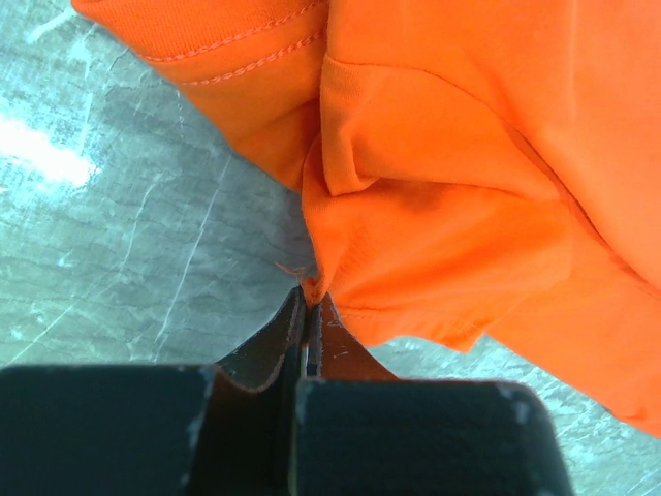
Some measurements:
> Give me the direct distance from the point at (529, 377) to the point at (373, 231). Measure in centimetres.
About 20.5 centimetres
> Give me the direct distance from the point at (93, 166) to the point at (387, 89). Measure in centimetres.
About 10.6 centimetres
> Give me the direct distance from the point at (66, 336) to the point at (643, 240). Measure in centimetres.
About 28.7 centimetres
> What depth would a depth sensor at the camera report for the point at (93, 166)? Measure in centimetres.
About 13.6 centimetres
